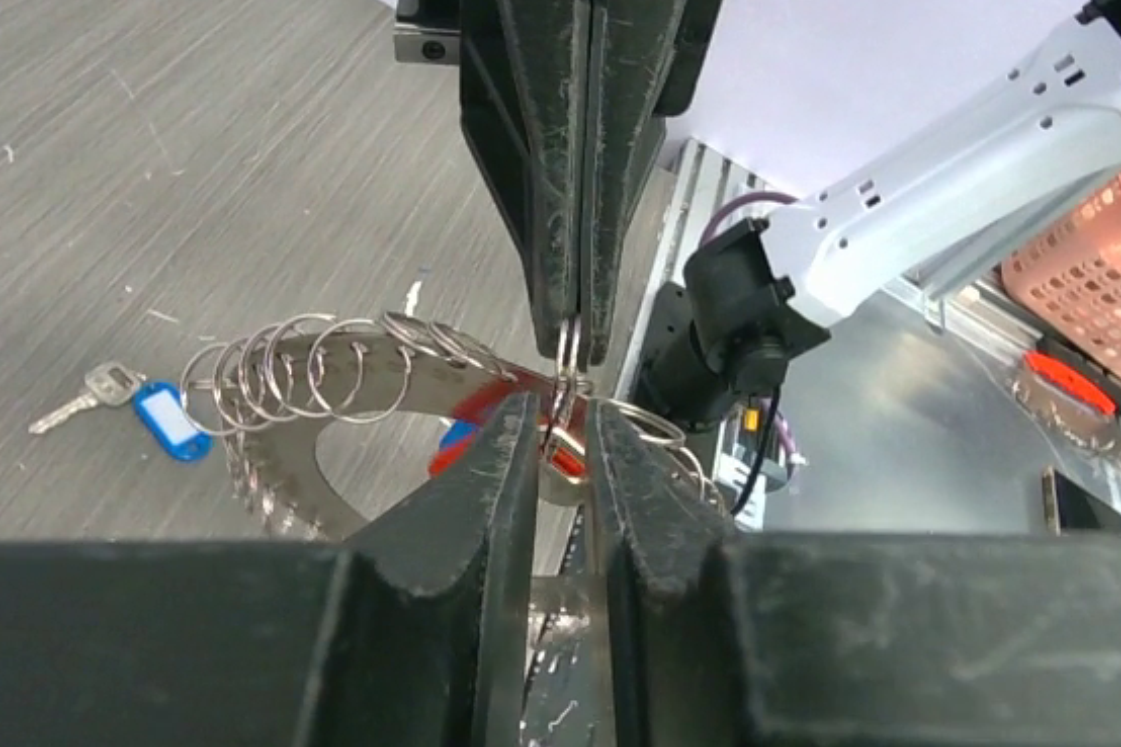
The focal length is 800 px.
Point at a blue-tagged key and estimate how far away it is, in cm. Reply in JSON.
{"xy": [156, 403], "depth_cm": 41.1}
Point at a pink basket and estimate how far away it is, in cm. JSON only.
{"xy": [1119, 276], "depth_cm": 80.6}
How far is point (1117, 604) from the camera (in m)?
0.03
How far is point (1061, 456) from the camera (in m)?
0.75
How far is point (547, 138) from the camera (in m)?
0.15
